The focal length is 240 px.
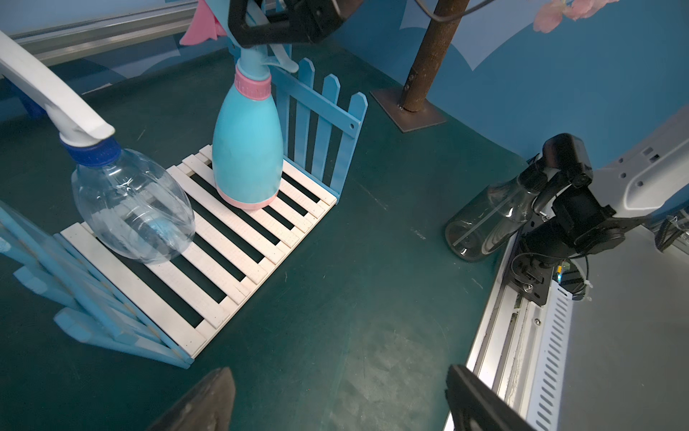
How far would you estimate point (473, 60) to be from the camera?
52.1cm

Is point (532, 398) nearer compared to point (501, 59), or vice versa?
point (532, 398)

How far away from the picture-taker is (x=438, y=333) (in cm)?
32.4

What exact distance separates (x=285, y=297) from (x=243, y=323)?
0.05 metres

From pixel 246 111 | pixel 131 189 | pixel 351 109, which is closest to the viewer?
pixel 131 189

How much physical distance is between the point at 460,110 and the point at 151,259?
2.186 feet

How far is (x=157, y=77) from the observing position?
42.5 cm

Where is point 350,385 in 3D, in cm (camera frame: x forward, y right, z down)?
(27.2, 1.1, 16.7)

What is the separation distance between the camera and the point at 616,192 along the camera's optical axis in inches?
11.15

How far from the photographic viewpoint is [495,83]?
524 mm

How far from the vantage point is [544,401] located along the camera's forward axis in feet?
1.01

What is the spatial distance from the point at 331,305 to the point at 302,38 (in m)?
0.26

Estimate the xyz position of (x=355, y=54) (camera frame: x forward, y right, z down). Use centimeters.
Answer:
(64.2, 3.9, -43.3)

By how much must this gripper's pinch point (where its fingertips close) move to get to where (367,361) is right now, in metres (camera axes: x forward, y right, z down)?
(0.193, 0.032, 0.099)

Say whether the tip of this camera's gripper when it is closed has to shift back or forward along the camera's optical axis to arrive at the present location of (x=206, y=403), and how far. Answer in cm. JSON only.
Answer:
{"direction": "back", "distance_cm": 2.0}

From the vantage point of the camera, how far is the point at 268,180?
289 mm

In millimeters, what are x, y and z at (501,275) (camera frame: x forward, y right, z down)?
(389, 259, 72)

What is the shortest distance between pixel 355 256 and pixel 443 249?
5.90 inches

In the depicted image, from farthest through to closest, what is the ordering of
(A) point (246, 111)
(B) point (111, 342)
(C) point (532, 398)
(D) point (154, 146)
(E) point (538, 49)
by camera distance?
(E) point (538, 49) → (D) point (154, 146) → (C) point (532, 398) → (A) point (246, 111) → (B) point (111, 342)

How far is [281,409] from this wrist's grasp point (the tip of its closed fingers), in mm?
206

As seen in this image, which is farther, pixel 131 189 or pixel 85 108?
pixel 131 189

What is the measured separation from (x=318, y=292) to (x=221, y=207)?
170mm

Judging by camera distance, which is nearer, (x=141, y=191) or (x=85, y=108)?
(x=85, y=108)

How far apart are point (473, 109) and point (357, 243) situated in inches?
18.14

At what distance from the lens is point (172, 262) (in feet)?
0.94

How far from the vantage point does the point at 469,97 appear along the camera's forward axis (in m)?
0.56

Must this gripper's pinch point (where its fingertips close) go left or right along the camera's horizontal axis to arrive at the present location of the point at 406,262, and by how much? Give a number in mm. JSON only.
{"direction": "right", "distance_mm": 100}
